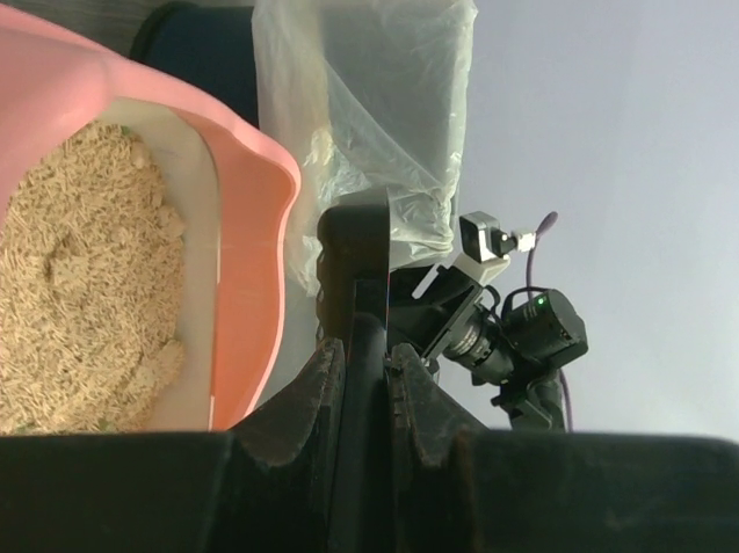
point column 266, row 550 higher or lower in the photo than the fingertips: lower
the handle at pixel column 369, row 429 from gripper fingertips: 5 centimeters
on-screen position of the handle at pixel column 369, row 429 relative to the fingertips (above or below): below
